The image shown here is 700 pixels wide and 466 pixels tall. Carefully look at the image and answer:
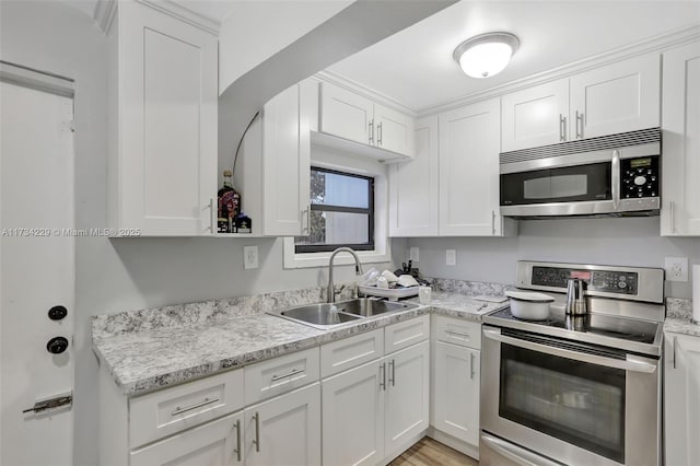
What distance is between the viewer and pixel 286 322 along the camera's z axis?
1809 mm

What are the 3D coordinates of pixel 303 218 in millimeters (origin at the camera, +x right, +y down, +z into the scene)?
(-260, -82, 1940)

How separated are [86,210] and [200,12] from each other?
100 centimetres

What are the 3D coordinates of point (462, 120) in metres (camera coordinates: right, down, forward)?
(0.81, -0.81, 2.50)

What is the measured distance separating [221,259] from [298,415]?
905mm

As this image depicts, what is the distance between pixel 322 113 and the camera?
2.07m

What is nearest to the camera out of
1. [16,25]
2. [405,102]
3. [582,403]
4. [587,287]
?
[16,25]

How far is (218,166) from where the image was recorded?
183 centimetres

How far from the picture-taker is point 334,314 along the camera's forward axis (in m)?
2.22

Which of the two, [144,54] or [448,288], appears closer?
[144,54]

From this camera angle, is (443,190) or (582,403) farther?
(443,190)

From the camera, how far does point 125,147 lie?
4.50 feet

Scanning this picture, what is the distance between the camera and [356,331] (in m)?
1.76

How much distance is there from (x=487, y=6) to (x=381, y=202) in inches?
66.8

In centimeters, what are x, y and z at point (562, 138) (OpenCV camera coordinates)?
(126, -56, 205)

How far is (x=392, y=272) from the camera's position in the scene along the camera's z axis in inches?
112

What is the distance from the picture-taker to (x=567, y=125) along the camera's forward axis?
205 cm

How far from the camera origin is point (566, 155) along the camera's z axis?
2.01m

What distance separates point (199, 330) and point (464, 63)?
6.21 feet

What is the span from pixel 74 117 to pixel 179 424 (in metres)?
1.34

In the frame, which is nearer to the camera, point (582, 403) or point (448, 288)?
point (582, 403)

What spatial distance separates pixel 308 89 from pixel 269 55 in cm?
67

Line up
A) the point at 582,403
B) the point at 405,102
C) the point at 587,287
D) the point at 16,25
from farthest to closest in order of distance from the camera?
the point at 405,102 → the point at 587,287 → the point at 582,403 → the point at 16,25
